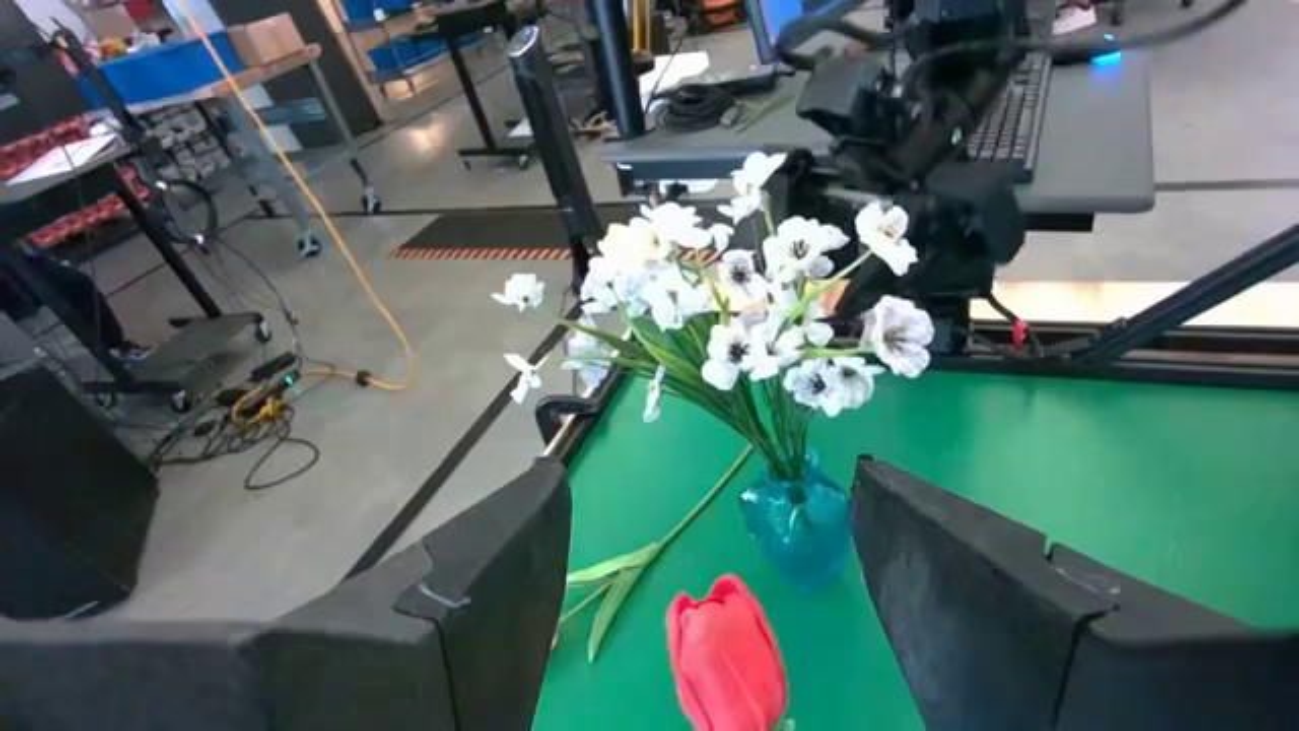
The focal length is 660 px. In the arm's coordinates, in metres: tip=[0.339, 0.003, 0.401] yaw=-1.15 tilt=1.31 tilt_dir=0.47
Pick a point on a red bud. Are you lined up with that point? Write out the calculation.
Red bud: pixel (727, 650)
Spot straight below the gripper: below the image
Offset right in the image ~ -0.008 m
Offset up in the image ~ 0.026 m
Image right, in the arm's axes = (cos(yaw), sin(yaw)) = (cos(-1.15), sin(-1.15)) = (0.408, -0.913)
Image up, in the arm's axes = (-sin(yaw), cos(yaw)) = (0.913, 0.408)
Move = offset right * image right + offset up * image up = -0.008 * (0.408, -0.913) + 0.026 * (0.913, 0.408) = (0.020, 0.018) m
Target = tip + move = (0.339, 0.003) + (0.020, 0.018) = (0.359, 0.021) m
Distance to move = sqrt(0.020**2 + 0.018**2) = 0.027 m
Lined up (within 0.02 m)? 0.027 >= 0.02, so no
